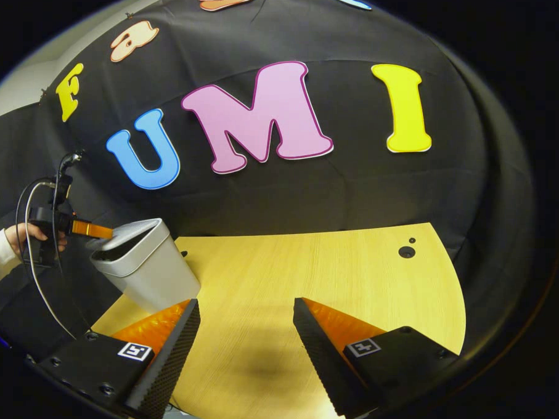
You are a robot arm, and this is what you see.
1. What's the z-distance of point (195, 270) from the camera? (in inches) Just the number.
25.1
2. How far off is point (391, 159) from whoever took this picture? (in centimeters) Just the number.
47.6
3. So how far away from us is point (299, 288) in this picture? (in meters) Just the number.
0.490
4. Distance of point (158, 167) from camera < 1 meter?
Yes
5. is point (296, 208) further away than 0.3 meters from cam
Yes
